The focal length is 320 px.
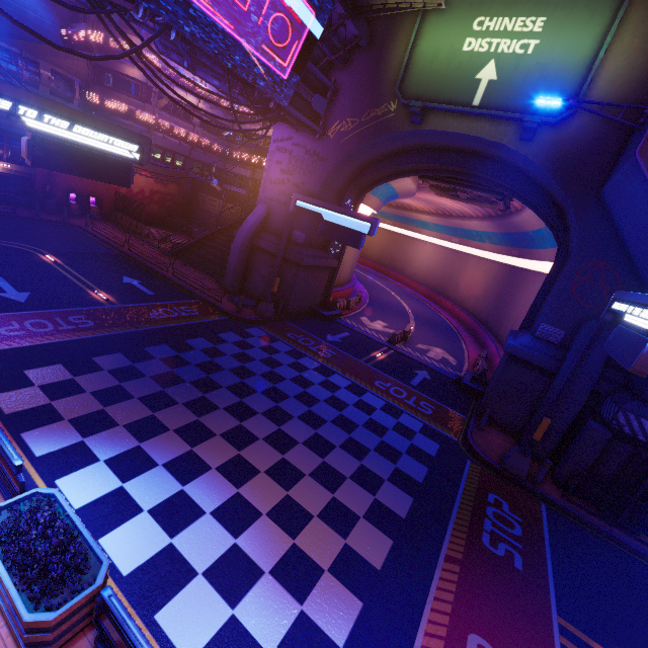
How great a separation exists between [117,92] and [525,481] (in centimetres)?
4134

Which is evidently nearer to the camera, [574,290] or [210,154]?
[574,290]

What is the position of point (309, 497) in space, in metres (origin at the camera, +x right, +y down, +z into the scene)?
(-0.39, 4.58, 8.55)

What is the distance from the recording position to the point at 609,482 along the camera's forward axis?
11.6 meters

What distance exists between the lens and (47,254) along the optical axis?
18562 mm

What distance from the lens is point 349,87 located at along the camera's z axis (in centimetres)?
1755

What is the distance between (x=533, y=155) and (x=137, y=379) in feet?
58.8

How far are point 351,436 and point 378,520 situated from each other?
3.25 m

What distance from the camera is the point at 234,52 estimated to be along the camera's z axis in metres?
12.2

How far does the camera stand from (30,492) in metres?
5.61

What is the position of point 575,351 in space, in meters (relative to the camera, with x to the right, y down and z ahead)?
(10.16, 1.12, 13.09)

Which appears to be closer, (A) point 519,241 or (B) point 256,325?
(B) point 256,325

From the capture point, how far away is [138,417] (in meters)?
9.34

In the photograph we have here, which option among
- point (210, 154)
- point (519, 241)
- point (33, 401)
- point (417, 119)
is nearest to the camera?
point (33, 401)

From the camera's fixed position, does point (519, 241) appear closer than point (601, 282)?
No

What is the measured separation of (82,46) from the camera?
29828 millimetres

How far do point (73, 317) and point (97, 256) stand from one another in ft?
32.5

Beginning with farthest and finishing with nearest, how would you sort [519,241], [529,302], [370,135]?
[519,241] > [529,302] > [370,135]

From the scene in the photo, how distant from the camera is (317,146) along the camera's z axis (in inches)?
747

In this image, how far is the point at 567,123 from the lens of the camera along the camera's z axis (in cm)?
1312

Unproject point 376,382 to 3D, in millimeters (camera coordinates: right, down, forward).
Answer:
(2625, 2931, 16312)

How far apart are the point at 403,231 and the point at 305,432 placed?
168 feet

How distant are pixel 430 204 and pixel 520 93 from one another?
96.2 ft
